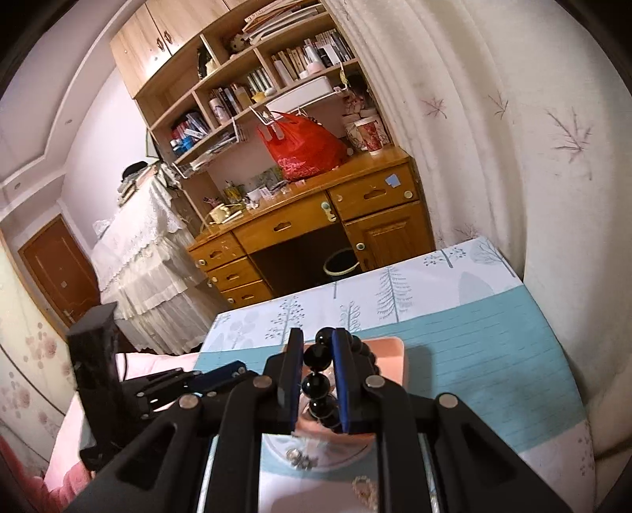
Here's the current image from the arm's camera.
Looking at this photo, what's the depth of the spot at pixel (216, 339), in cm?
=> 52 cm
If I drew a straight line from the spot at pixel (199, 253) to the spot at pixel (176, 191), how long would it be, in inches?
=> 18 in
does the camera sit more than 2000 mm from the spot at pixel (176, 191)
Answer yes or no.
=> no
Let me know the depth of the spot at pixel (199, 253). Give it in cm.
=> 120 cm
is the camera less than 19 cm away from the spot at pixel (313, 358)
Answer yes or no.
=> yes
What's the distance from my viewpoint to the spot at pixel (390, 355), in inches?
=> 12 in
